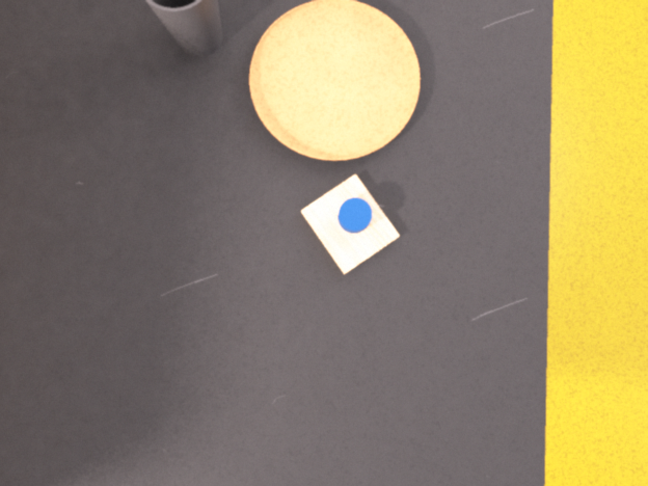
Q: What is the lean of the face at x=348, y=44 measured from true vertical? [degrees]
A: 90
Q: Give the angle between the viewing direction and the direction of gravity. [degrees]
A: 8
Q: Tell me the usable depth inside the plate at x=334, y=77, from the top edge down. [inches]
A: 0.4
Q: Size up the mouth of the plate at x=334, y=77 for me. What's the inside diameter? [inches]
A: 7.1
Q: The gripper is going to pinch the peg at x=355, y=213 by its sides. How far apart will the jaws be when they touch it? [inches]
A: 1.4
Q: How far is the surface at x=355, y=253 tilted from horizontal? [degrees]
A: 0
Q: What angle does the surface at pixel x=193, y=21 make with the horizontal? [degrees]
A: 84
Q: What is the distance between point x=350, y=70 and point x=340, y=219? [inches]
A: 6.9
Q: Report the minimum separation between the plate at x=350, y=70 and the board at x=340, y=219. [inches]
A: 0.7
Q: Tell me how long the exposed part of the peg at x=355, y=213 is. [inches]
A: 0.7
